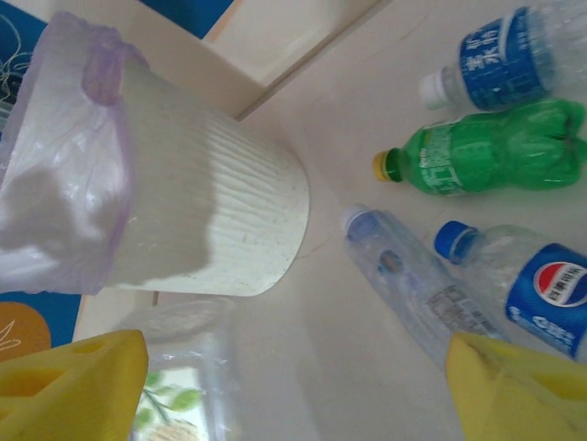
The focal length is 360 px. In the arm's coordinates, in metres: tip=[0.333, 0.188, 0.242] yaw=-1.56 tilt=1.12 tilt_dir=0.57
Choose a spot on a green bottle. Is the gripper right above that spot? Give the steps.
Green bottle: pixel (486, 161)
Spot straight below the gripper: (552, 366)
Gap right in the image ≈ 0.005 m (measured parallel to the ground, though from here the point appears left of the landing spot)
Gap up in the image ≈ 0.130 m
Image right, in the arm's axes = (cos(yaw), sin(yaw)) = (cos(-1.56), sin(-1.56)) = (0.011, -1.000)
Image up, in the arm's axes = (-sin(yaw), cos(yaw)) = (1.000, 0.011)
Move = gap right * image right + gap up * image up = 0.005 * (0.011, -1.000) + 0.130 * (1.000, 0.011) = (0.130, -0.004) m
New position = tip + move = (0.333, 0.188) + (0.130, -0.004) = (0.463, 0.184) m
Distance to move = sqrt(0.130^2 + (-0.004)^2) = 0.130 m
Lined up (within 0.02 m)? 0.130 >= 0.02, so no
